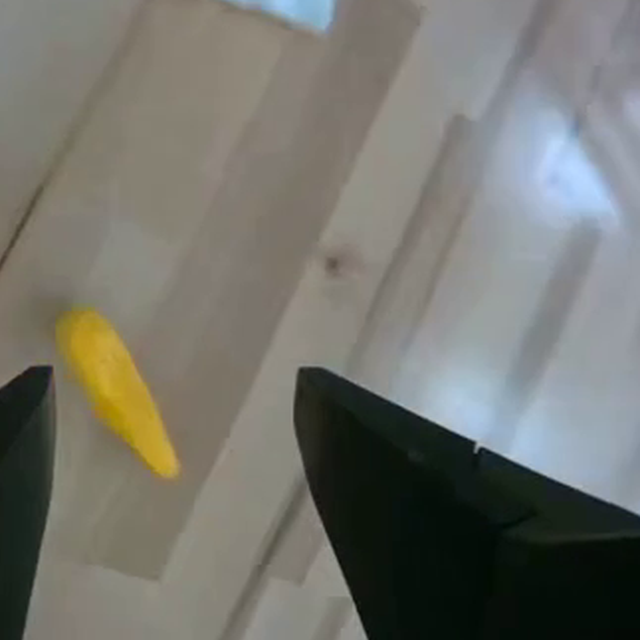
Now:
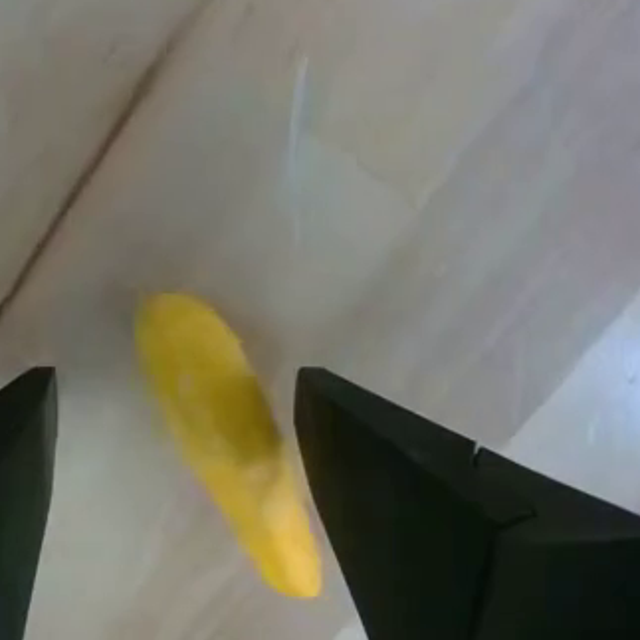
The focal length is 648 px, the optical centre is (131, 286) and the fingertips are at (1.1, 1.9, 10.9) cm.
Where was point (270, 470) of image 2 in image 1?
[142, 401]
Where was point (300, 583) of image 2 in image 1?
[170, 465]
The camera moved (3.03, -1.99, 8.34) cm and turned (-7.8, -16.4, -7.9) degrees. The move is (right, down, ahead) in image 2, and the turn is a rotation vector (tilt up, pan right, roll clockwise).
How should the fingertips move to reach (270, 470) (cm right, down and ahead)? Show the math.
Same point in image 1: (142, 401)
Lens distortion: small
Corrected for the turn = (142, 401) rotated by (7.8, 16.4, 7.9) degrees = (321, 328)
Shift in y = 328 - 470 = -142 px
Pixels from centre = 328 - 286 = 42 px
Depth = (focal length · move down - pixels from centre · move ahead) / shift = (648 · (-1.99) - 42 · 8.34) / (-142) = (-1289.52 - 350.28) / (-142) = -1639.8 / (-142) = 11.5 cm
Right of the camera = (x - centre x) · depth / focal length = (270 - 131) · 11.5 / 648 = 2.5 cm
Down from the camera = (y - centre y) · depth / focal length = (470 - 286) · 11.5 / 648 = 3.3 cm
From the fingertips = (right, down, depth) - fingertips = (2.5, 3.3, 11.5) - (1.1, 1.9, 10.9) = (1.4, 1.4, 0.6) cm
Is that point where the fingertips would close? maybe
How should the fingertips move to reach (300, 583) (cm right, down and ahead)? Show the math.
Same point in image 1: (170, 465)
Lens distortion: small
Corrected for the turn = (170, 465) rotated by (7.8, 16.4, 7.9) degrees = (340, 397)
Shift in y = 397 - 583 = -186 px
Pixels from centre = 397 - 286 = 111 px
Depth = (focal length · move down - pixels from centre · move ahead) / shift = (648 · (-1.99) - 111 · 8.34) / (-186) = (-1289.52 - 925.74) / (-186) = -2215.26 / (-186) = 11.9 cm
Right of the camera = (x - centre x) · depth / focal length = (300 - 131) · 11.9 / 648 = 3.1 cm
Down from the camera = (y - centre y) · depth / focal length = (583 - 286) · 11.9 / 648 = 5.5 cm
From the fingertips = (right, down, depth) - fingertips = (3.1, 5.5, 11.9) - (1.1, 1.9, 10.9) = (2.0, 3.6, 1.0) cm
Is that point where the fingertips would close? no
